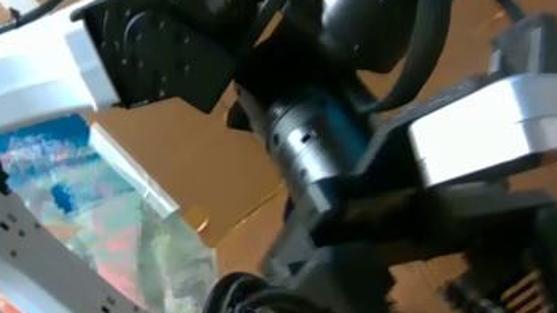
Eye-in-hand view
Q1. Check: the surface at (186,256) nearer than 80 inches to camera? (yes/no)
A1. Yes.

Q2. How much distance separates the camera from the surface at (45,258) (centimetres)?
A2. 37.8 centimetres.

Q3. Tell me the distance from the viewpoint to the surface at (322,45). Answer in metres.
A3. 0.241 metres.

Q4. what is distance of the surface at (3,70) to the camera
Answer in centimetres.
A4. 26.1 centimetres.

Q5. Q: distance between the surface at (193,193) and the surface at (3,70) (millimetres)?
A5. 741 millimetres.

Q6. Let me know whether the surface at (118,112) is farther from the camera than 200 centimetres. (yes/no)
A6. No.

